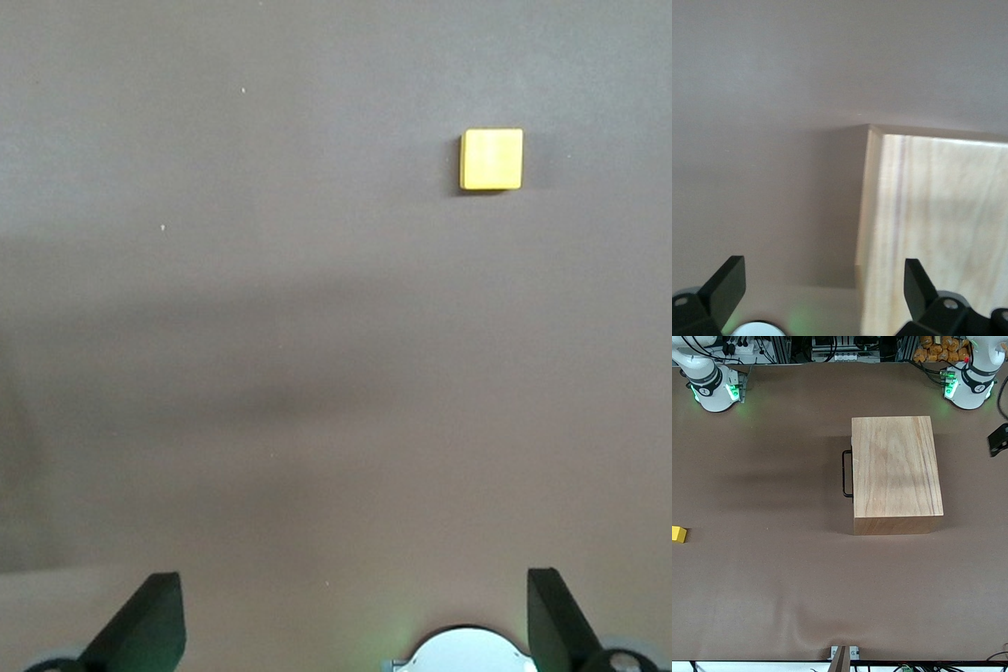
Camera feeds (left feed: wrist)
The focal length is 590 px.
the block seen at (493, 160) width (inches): 2.2
